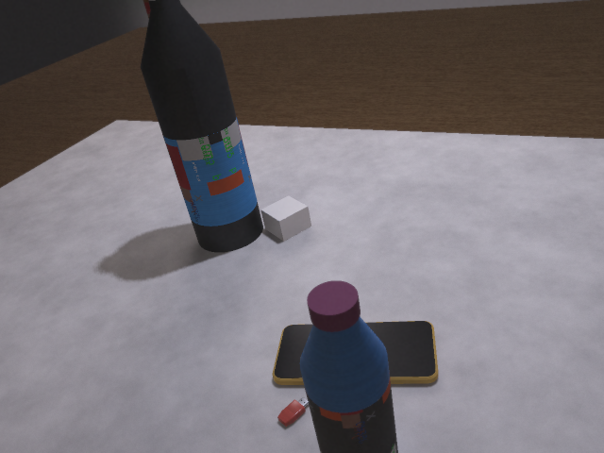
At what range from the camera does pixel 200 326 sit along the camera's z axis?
56.0 cm

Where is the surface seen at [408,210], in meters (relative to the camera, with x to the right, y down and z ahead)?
(0.137, -0.020, 0.679)

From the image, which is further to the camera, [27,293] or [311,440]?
[27,293]

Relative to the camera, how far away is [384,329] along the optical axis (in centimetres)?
49.8

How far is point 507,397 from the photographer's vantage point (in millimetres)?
423

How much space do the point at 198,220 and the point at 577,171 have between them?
1.635 feet

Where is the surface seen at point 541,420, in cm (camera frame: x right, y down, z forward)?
(18.4, 14.9, 40.1)

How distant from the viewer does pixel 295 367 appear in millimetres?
478

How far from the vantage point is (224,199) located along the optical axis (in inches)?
24.81

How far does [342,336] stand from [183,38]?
38.0 centimetres

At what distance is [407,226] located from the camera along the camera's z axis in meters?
0.65

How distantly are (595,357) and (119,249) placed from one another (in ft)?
1.88

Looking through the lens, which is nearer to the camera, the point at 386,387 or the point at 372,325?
the point at 386,387

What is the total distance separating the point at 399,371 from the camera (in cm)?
45.4

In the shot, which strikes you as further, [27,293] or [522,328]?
[27,293]

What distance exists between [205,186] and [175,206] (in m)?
0.19

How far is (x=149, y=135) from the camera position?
106.5cm
